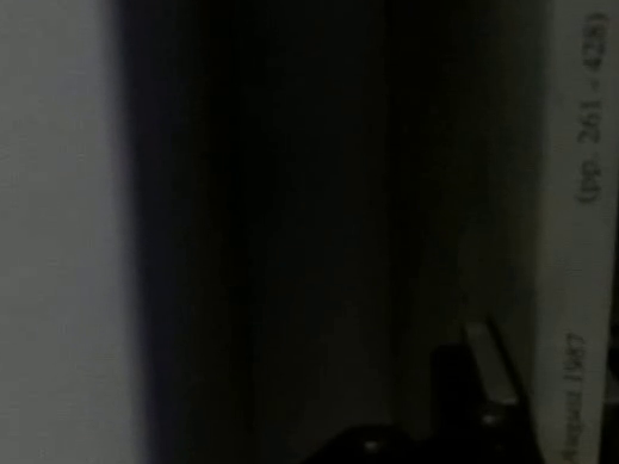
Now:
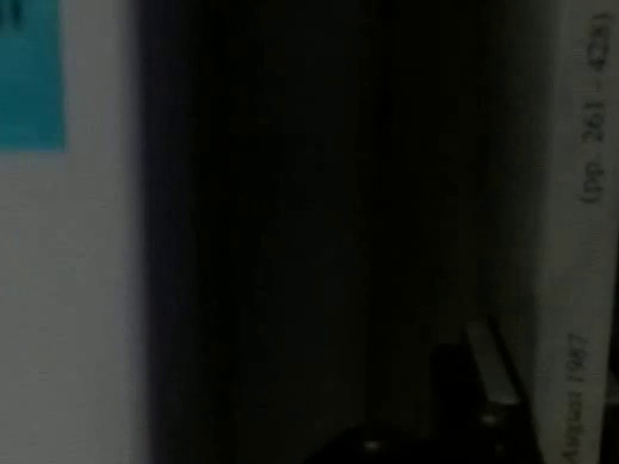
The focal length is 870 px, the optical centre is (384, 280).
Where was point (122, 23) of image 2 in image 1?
moved
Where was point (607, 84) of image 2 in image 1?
moved
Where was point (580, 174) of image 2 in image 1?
moved
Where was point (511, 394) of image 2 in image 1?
on the gripper
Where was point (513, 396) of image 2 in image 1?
on the gripper
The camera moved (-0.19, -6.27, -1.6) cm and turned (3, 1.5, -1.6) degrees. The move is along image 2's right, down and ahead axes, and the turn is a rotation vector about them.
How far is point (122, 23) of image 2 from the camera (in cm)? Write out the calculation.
In image 1: it moved, so can't triangulate
Depth by eye: about 8.5 cm
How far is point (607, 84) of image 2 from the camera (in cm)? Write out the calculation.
In image 1: it moved, so can't triangulate
Depth by eye: about 11.7 cm
